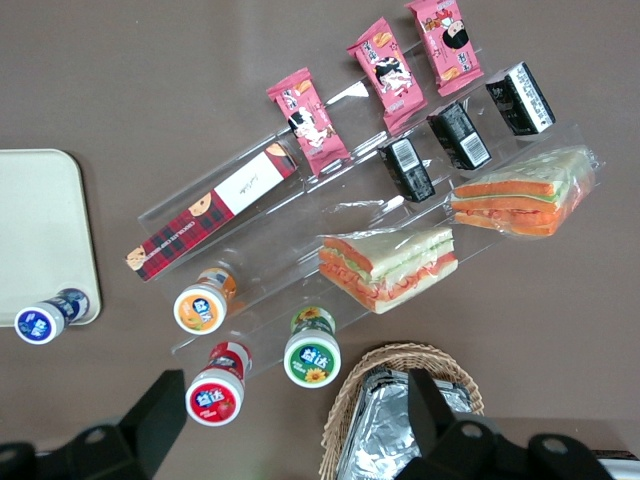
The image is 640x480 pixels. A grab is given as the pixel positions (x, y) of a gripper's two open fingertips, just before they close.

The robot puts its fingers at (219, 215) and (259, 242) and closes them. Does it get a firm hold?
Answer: No

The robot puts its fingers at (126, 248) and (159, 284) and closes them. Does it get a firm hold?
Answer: No

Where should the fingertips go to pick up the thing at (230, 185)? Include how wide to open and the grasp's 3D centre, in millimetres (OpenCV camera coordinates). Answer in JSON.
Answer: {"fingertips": [[199, 191], [230, 230]], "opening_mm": 62, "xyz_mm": [-137, -37, 485]}

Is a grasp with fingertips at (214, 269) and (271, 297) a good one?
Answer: No

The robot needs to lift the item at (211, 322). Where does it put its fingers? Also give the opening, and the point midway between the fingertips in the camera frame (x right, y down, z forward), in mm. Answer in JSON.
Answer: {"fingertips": [[179, 282], [233, 320]], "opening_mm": 75, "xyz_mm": [-137, 71, 448]}

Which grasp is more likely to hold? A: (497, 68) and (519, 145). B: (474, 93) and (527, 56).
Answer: B

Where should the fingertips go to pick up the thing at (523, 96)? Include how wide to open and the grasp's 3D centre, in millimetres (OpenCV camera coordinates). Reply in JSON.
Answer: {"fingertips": [[493, 121], [545, 92]], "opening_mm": 64, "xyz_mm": [220, -151, 431]}

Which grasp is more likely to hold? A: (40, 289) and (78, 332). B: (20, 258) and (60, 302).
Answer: A

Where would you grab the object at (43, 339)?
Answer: [[33, 295], [67, 337]]

